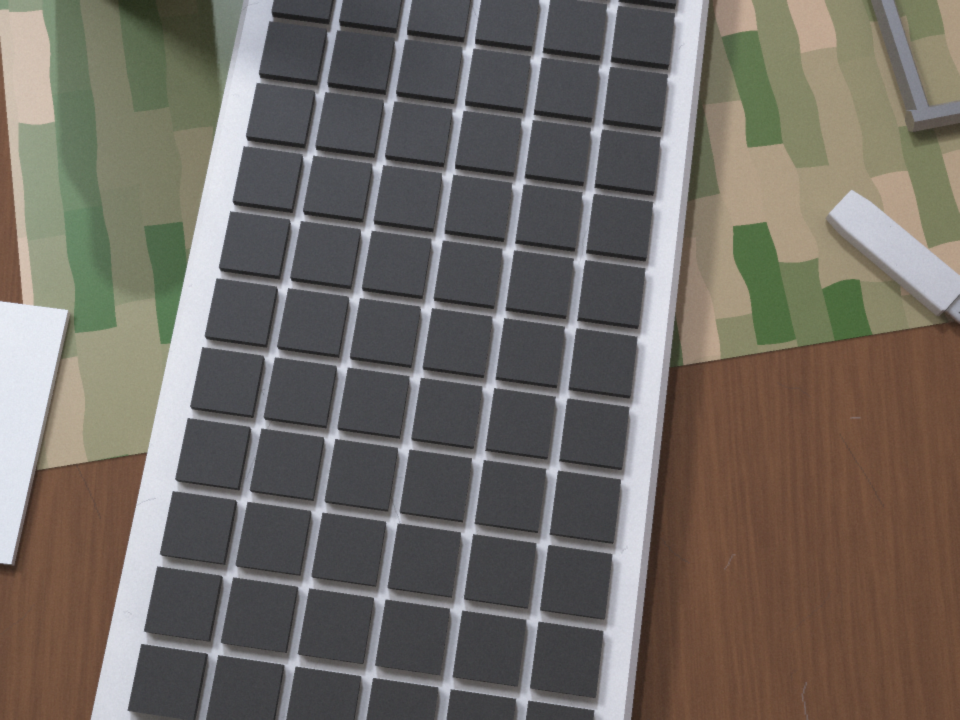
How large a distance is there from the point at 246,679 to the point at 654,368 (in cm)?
12.9

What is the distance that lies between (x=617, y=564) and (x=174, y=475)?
0.374 feet

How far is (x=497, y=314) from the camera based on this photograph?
367 mm

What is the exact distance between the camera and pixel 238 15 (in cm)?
40.6

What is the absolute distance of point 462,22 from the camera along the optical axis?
1.270 feet

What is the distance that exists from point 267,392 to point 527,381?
0.067m

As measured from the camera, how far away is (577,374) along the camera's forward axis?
0.360 meters

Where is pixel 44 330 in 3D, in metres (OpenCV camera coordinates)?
(-0.117, -0.008, 0.376)

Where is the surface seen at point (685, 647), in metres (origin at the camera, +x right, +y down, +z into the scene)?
(0.053, 0.074, 0.358)

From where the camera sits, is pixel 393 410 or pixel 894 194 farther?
pixel 894 194

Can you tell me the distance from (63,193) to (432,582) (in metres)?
0.152

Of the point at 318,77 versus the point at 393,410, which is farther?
the point at 318,77

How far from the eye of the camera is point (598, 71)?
0.384 meters

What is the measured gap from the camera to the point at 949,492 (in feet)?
1.214

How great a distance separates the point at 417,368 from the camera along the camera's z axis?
1.190 feet

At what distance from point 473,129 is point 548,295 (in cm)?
5.1

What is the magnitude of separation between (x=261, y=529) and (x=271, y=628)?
0.025 m

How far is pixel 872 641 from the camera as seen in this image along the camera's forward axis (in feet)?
1.178

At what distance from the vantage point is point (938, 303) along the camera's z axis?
0.379 m

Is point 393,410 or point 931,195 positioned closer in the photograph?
point 393,410

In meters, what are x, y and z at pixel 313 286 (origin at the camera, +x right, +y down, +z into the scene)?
(-0.044, -0.019, 0.369)
